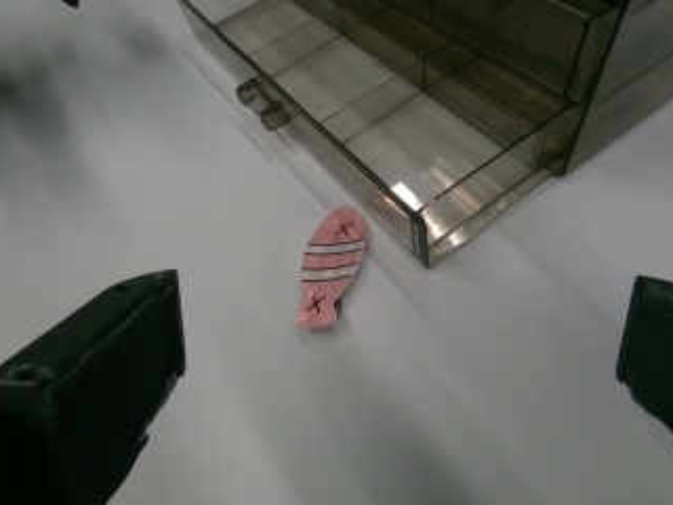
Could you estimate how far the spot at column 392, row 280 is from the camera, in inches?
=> Its depth is about 6.8 in.
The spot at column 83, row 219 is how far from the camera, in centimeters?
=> Somewhere near 22.0 cm.
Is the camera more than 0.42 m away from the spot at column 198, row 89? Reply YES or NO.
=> NO
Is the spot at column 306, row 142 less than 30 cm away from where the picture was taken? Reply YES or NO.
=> YES
